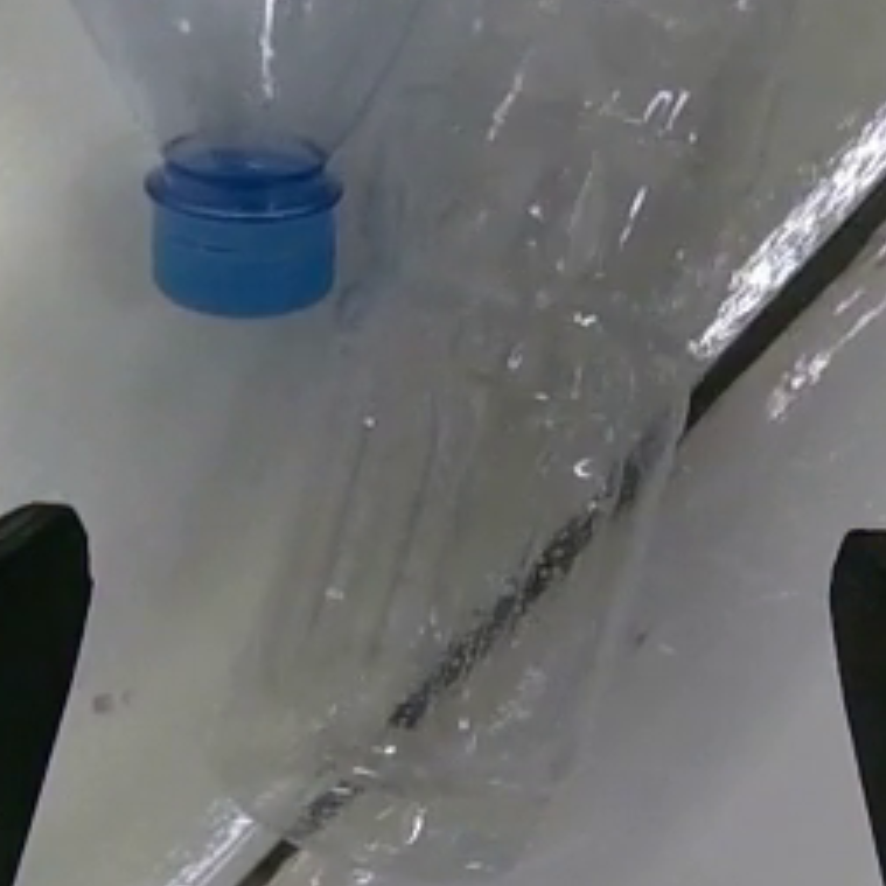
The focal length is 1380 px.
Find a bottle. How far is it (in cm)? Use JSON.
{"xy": [572, 117], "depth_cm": 26.7}
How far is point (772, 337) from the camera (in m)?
0.284
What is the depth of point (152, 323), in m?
0.250
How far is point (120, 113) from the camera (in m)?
0.244
